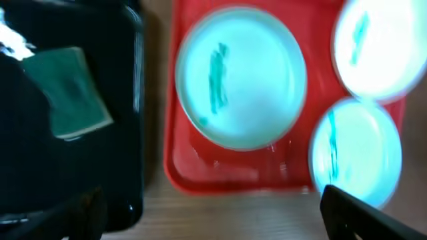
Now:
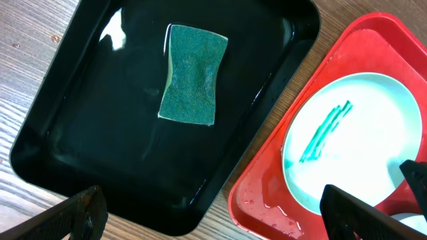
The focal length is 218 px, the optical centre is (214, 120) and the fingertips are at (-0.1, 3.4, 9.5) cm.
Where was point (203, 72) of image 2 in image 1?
[73, 83]
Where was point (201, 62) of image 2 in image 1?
[65, 76]
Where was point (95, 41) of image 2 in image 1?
out of view
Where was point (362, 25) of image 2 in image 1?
out of view
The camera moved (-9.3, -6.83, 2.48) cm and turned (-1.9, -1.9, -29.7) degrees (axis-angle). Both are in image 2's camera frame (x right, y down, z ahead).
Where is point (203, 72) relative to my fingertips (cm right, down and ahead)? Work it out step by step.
In image 1: (73, 83)
Lens distortion: small
Without the rotation = (73, 83) rotated by (1.9, 1.9, 29.7) degrees = (119, 14)
Disparity in x = 119 − 203 = -84 px
Pixels from centre = 119 − 214 = -95 px
Depth = (focal length × move right − pixels from centre × move ahead) ÷ disparity = (218 × (-9.3) − (-95) × 2.48) ÷ (-84) = (-2027.4 − (-235.6)) ÷ (-84) = -1791.8 ÷ (-84) = 21.3 cm
Right of the camera = (x − centre x) × depth ÷ focal length = (203 − 214) × 21.3 ÷ 218 = -1.1 cm
Down from the camera = (y − centre y) × depth ÷ focal length = (72 − 120) × 21.3 ÷ 218 = -4.7 cm
From the fingertips = (right, down, depth) − fingertips = (-1.1, -4.7, 21.3) − (-0.1, 3.4, 9.5) = (-1.0, -8.1, 11.8) cm
Would the fingertips close on that exact spot? no
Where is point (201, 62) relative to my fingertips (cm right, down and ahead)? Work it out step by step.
In image 1: (65, 76)
Lens distortion: small
Without the rotation = (65, 76) rotated by (1.9, 1.9, 29.7) degrees = (116, 4)
Disparity in x = 116 − 201 = -85 px
Pixels from centre = 116 − 214 = -98 px
Depth = (focal length × move right − pixels from centre × move ahead) ÷ disparity = (218 × (-9.3) − (-98) × 2.48) ÷ (-85) = (-2027.4 − (-243.04)) ÷ (-85) = -1784.36 ÷ (-85) = 21.0 cm
Right of the camera = (x − centre x) × depth ÷ focal length = (201 − 214) × 21.0 ÷ 218 = -1.3 cm
Down from the camera = (y − centre y) × depth ÷ focal length = (62 − 120) × 21.0 ÷ 218 = -5.6 cm
From the fingertips = (right, down, depth) − fingertips = (-1.3, -5.6, 21.0) − (-0.1, 3.4, 9.5) = (-1.2, -9.0, 11.5) cm
Would the fingertips close on that exact spot? no
